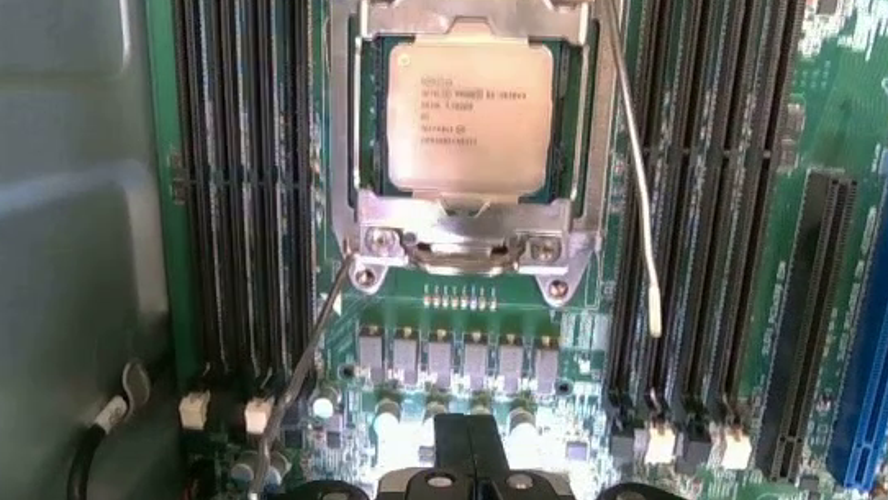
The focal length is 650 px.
the cpu at pixel (x=467, y=117) physical width: 4.3 cm
the cpu at pixel (x=467, y=117) distance from viewpoint: 16.7 cm
